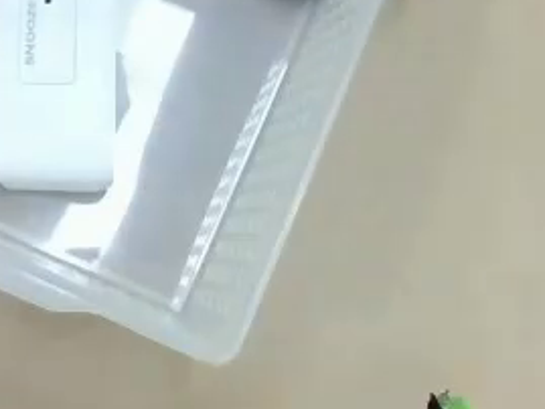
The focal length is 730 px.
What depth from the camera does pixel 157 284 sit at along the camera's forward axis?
0.318 meters

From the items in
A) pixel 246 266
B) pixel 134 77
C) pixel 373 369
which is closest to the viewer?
pixel 246 266

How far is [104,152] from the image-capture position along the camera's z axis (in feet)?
0.908

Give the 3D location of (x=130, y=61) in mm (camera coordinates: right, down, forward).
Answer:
(-60, -62, 308)

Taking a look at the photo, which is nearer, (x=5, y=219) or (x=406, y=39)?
(x=5, y=219)

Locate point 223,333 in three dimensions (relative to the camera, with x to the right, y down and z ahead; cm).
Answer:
(-1.6, 4.5, 25.4)

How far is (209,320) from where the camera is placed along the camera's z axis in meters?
0.268

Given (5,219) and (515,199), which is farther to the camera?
(515,199)

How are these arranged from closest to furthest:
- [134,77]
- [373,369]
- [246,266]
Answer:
[246,266], [134,77], [373,369]

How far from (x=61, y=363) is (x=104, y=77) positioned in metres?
0.129

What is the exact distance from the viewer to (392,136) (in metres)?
0.341

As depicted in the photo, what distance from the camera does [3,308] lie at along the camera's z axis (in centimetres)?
30.5

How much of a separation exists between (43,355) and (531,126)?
10.26 inches

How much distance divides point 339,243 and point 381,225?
22mm

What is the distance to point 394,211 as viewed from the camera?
34.3 centimetres

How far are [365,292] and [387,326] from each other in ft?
0.069

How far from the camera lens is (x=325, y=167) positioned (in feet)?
1.095

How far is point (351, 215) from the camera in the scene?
0.339 meters

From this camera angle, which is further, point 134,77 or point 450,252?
point 450,252

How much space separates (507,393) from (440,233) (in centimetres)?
9.6

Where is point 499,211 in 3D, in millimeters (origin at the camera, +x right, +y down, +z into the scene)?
(114, 3, 357)

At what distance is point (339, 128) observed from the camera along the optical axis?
13.17 inches

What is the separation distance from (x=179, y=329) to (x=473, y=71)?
0.634 ft
